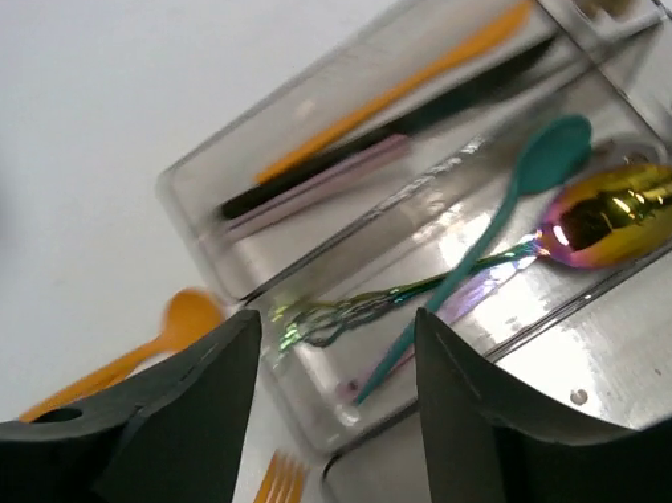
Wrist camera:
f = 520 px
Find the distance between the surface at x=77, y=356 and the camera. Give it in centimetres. 32.0 centimetres
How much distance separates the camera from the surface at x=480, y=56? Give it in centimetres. 29.1 centimetres
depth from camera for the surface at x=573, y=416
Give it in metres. 0.075 metres
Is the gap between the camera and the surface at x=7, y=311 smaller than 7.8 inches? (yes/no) no
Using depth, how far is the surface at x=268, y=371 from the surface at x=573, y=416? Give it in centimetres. 23.0 centimetres
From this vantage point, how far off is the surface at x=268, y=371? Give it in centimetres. 28.9 centimetres
